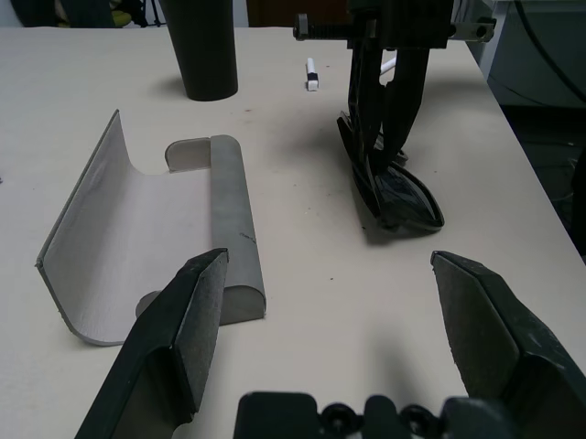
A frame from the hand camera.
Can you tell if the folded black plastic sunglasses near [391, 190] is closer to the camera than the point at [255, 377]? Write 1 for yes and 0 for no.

0

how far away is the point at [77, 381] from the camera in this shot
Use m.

The depth of the point at [77, 381] is 0.150 m.

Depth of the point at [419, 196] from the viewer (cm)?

The estimated depth of the point at [419, 196] from the camera is 21.6 cm.

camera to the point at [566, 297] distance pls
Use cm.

Relative to the camera, the point at [566, 297] sits at a depth of 17.0 cm.

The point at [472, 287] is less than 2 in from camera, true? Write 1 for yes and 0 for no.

0

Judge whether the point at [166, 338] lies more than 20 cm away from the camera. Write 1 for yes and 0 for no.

0

